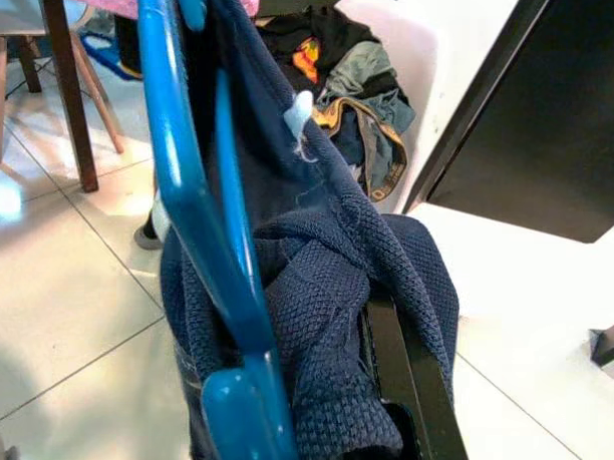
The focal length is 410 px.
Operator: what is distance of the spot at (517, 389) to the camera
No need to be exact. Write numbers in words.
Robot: ninety-one centimetres
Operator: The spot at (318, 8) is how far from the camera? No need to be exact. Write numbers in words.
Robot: sixty-six centimetres
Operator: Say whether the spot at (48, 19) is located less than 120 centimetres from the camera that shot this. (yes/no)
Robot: yes
